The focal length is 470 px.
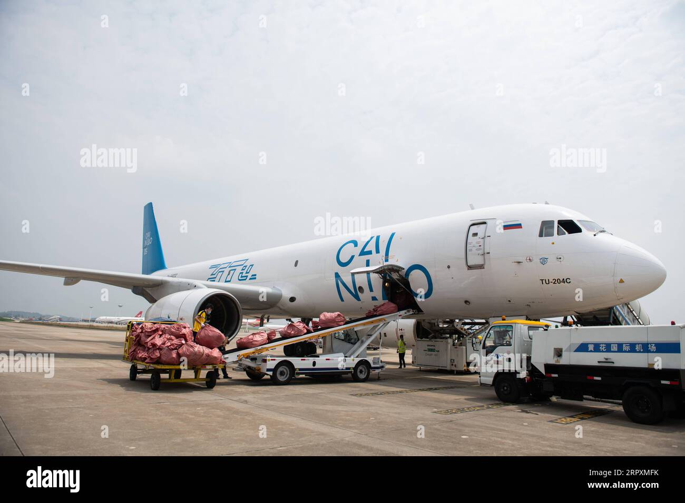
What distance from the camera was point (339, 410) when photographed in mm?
7672

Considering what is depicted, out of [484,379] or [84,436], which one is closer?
[84,436]

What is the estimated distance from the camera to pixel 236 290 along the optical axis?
15945 millimetres

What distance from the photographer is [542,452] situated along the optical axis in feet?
17.1

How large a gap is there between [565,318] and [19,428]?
11.9m

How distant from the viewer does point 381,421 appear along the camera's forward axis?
6.84 metres

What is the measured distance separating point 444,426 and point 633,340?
358cm

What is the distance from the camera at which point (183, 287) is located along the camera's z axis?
614 inches

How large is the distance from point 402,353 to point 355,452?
14921mm

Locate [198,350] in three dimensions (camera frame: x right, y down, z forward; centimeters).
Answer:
(-291, 201, 953)

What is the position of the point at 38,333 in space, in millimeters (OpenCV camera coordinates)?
(-22303, 6006, 34500)

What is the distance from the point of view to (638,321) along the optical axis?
14.9 m

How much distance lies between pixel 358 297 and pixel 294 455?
928 cm

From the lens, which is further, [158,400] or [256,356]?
[256,356]

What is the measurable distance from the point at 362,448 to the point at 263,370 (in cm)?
615

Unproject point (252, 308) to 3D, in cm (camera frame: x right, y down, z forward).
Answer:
(-328, 209, 1720)

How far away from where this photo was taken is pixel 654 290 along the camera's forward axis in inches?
369

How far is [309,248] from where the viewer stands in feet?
53.4

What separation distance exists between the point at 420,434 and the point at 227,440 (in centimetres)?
237

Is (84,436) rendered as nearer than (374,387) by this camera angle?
Yes

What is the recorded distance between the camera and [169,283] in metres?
15.8
